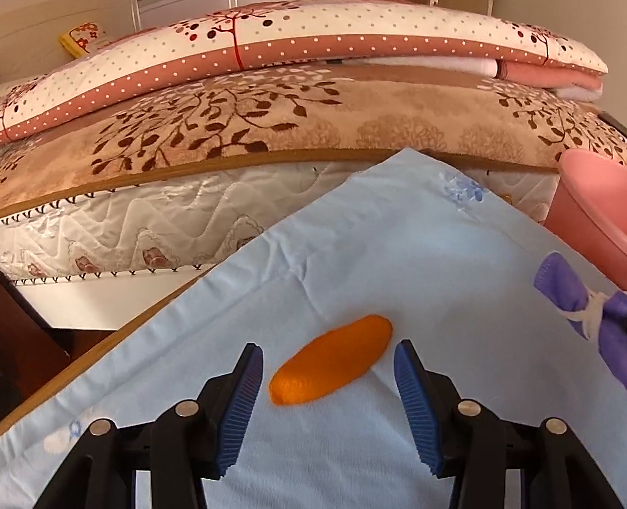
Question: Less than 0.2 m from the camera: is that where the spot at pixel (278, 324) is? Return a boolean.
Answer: true

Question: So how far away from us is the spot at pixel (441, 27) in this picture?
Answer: 40.8 cm

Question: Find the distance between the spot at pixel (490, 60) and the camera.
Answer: 46.2 cm

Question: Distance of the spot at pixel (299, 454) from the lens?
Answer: 11.4 cm

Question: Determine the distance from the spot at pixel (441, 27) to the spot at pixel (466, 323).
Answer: 53.0 cm

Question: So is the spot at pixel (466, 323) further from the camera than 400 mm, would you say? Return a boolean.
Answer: false

